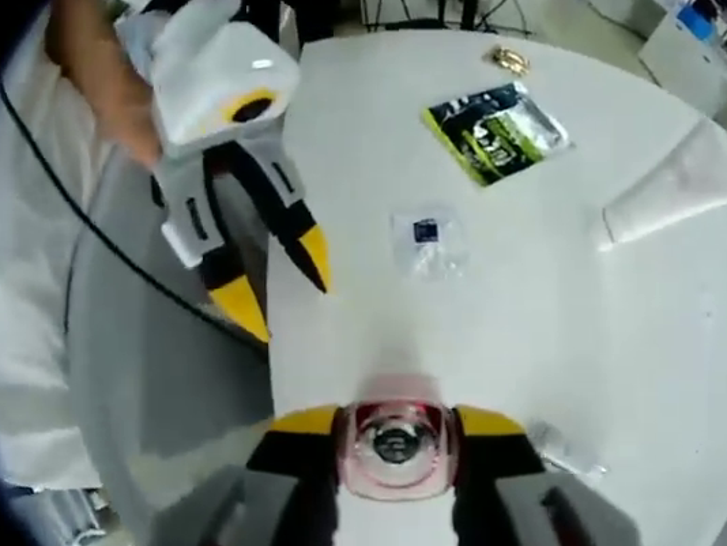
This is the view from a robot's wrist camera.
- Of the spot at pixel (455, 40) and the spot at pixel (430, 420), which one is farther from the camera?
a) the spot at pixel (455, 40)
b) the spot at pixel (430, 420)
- a) the spot at pixel (455, 40)
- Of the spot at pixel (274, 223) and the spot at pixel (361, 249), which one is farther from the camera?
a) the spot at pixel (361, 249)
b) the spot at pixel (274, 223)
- a) the spot at pixel (361, 249)
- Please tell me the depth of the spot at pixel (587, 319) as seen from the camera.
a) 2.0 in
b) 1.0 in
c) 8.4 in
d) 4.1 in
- c) 8.4 in
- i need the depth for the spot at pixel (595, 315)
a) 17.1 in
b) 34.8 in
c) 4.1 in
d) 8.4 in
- d) 8.4 in
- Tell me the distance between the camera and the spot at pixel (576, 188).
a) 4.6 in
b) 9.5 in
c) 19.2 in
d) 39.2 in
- b) 9.5 in
